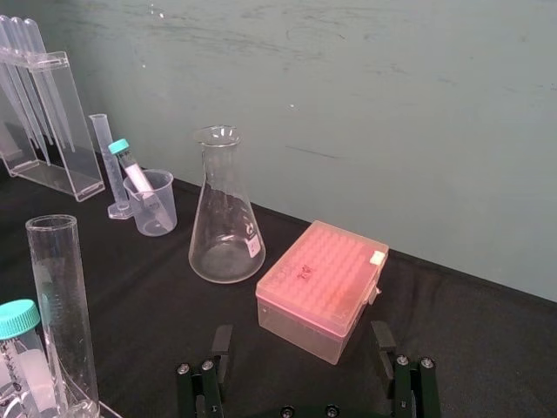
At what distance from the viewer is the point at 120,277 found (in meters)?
0.374

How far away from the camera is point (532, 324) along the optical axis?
342 millimetres

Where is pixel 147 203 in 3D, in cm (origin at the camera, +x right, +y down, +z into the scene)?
(-15.9, -1.3, 40.7)

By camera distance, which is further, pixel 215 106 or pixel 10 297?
pixel 215 106

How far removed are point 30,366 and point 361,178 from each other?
0.611 m

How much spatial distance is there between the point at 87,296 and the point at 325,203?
20.85 inches

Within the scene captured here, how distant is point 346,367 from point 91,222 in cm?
36.7

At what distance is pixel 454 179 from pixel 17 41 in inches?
26.49

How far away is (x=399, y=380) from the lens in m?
0.142

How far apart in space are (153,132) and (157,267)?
65.0cm

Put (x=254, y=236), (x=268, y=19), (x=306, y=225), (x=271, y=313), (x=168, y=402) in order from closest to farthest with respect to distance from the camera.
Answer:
1. (x=168, y=402)
2. (x=271, y=313)
3. (x=254, y=236)
4. (x=306, y=225)
5. (x=268, y=19)

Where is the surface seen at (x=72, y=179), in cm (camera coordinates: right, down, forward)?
(-29.1, -4.8, 47.3)

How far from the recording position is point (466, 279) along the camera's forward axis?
1.276 ft

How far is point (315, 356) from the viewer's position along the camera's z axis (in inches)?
11.97

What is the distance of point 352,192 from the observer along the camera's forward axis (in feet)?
2.379

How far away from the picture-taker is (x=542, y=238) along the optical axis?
583mm

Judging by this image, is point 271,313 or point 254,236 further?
point 254,236

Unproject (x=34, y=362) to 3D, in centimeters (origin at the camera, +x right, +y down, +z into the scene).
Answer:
(-14.1, 8.5, 19.4)

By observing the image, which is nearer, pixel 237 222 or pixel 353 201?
pixel 237 222

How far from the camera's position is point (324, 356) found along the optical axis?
29.8cm

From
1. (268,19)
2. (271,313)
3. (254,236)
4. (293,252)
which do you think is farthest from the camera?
(268,19)

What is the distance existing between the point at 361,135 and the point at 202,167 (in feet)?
1.455

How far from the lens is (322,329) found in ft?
0.915
